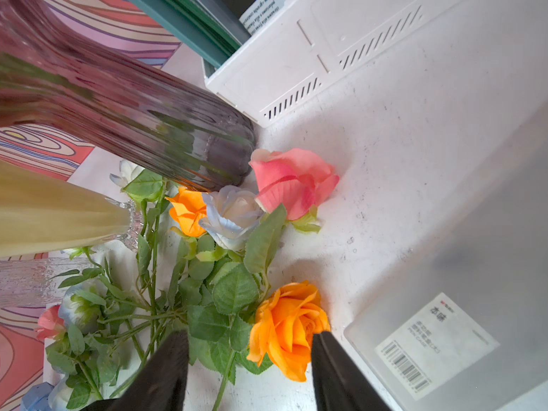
If the barcode label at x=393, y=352 were picked up and set down at the orange bloom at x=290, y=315, it would have traveled across the image to the left.
best vertical move in the frame to get closer to the barcode label: down
